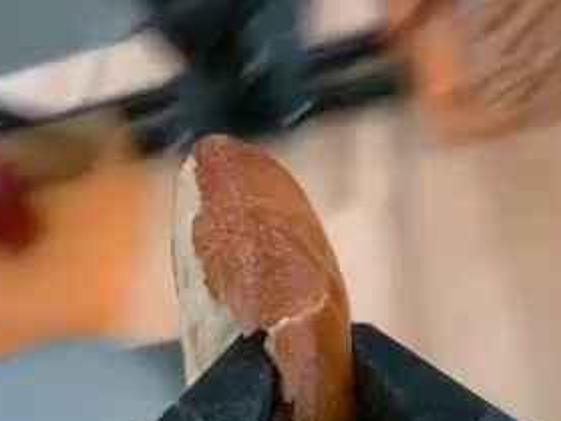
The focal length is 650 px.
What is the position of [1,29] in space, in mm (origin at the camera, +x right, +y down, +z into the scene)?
(-1144, -739, 2635)

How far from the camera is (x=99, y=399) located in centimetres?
46.0

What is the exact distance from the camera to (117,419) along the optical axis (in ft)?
1.467

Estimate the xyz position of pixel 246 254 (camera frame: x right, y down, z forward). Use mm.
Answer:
(-6, 7, 104)

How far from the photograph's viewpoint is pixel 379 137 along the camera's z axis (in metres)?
0.531

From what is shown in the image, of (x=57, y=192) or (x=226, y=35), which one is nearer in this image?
(x=226, y=35)

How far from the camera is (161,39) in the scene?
1.611ft

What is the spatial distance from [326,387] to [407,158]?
1.424 feet

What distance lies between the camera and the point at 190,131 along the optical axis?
0.581m

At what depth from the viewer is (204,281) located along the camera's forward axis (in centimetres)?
10.8

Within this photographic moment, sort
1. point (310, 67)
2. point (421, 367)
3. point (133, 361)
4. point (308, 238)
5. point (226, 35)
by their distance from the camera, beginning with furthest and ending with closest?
point (310, 67) > point (226, 35) > point (133, 361) > point (308, 238) > point (421, 367)

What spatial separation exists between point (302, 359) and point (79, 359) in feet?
1.397

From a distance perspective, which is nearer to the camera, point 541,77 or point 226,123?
point 541,77

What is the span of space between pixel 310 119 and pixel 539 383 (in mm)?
284

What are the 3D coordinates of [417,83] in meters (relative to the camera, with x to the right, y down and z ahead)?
(0.098, -0.091, 0.477)

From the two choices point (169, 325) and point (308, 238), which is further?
point (169, 325)

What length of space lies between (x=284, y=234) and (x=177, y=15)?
401mm

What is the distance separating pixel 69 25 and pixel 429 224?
233.7 centimetres

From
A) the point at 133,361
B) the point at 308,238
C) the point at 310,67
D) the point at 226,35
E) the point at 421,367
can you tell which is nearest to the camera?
the point at 421,367

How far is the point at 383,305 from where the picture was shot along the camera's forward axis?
17.48 inches

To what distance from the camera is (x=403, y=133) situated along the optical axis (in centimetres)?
52.5

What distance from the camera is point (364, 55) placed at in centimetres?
57.3

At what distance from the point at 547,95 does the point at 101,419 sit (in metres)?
0.392
